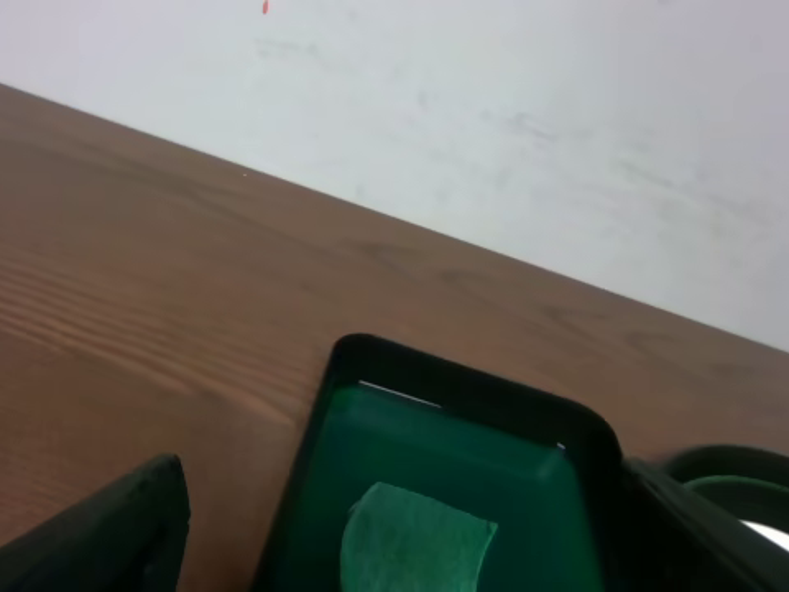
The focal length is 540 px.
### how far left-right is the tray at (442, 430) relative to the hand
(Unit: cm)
3.0 centimeters right

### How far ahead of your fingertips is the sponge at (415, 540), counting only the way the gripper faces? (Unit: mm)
101 millimeters

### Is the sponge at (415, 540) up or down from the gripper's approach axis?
down

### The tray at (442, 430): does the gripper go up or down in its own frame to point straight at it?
down

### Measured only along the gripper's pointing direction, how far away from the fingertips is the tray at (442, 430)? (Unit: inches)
8.1 inches

